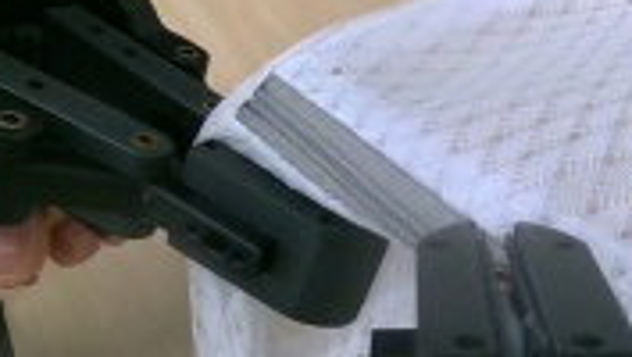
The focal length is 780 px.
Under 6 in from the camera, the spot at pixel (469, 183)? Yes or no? yes
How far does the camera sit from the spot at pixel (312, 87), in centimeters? 13.3 cm from the camera.
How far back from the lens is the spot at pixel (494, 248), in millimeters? The depth is 105 mm.
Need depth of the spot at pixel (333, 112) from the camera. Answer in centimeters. 13.2 cm, roughly.
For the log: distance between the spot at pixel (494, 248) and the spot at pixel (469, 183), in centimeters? Approximately 1.6 cm.
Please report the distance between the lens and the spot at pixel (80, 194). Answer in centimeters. It's about 12.6 cm away.
